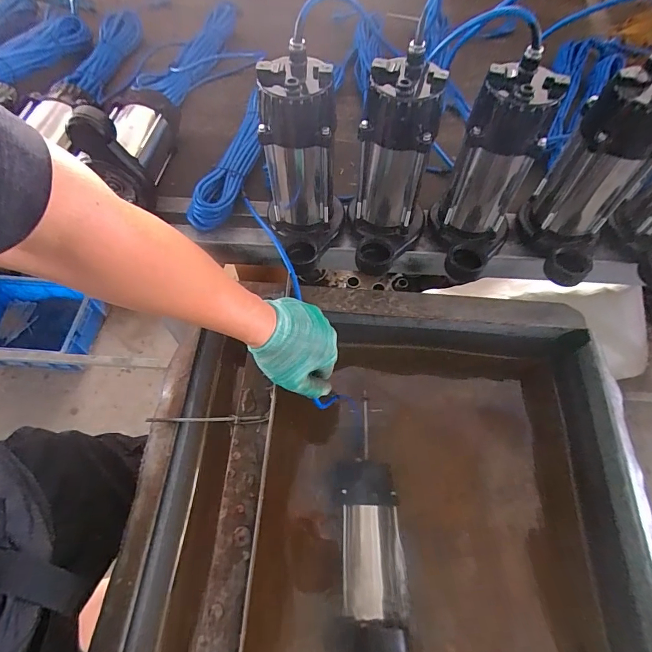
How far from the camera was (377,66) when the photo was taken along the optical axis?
16.79 inches

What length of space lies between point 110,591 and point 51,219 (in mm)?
395

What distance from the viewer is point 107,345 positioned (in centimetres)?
135.6

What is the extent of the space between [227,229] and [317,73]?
10.69 inches

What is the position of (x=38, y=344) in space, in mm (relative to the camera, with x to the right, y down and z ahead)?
(-1012, 66, 1364)

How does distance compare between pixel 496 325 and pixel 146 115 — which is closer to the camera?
pixel 496 325

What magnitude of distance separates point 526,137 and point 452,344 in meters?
0.31

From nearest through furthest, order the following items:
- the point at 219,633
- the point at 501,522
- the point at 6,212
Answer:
1. the point at 6,212
2. the point at 219,633
3. the point at 501,522

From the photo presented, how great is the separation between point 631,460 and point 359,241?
45.8cm

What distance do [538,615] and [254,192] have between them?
0.72 m

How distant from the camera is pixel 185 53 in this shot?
84.5 centimetres

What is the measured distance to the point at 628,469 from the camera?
1.527 feet

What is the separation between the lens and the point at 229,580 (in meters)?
0.41

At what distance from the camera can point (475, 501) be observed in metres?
0.56

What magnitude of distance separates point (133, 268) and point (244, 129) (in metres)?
0.53

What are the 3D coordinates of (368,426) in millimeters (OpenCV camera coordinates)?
(69, 164, 630)

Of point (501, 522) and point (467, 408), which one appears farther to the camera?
point (467, 408)

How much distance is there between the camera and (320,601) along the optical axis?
1.656ft

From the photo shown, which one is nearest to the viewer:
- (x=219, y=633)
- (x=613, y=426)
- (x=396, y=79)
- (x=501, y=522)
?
(x=219, y=633)

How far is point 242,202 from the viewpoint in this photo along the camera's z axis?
0.62 m

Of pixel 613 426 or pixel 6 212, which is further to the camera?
pixel 613 426

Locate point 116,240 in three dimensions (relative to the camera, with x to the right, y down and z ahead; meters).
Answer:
(-0.137, -0.056, 0.254)

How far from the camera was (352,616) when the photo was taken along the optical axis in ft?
1.55
